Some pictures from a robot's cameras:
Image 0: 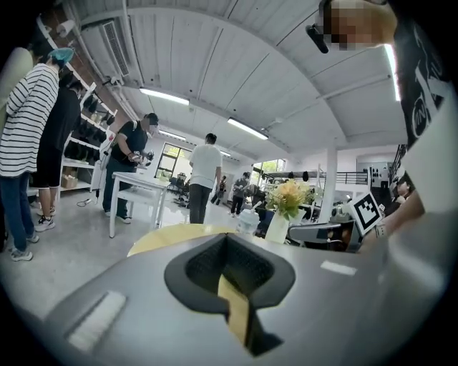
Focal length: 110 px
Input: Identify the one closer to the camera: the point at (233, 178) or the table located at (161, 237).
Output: the table located at (161, 237)
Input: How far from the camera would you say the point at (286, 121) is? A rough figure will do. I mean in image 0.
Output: 2.4 m
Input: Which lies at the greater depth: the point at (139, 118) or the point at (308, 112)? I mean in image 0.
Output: the point at (139, 118)
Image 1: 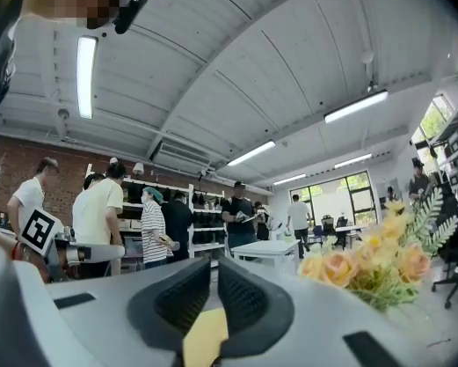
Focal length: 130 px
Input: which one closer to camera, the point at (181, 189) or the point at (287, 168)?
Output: the point at (181, 189)
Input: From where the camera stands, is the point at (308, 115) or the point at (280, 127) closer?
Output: the point at (308, 115)
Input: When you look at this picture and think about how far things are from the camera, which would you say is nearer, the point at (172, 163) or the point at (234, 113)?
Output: the point at (234, 113)
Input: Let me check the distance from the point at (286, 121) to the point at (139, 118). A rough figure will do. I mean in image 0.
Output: 5.3 m
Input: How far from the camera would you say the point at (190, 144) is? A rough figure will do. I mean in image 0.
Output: 5.5 m
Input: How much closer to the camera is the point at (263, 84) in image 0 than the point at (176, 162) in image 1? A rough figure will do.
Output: 1.5 m
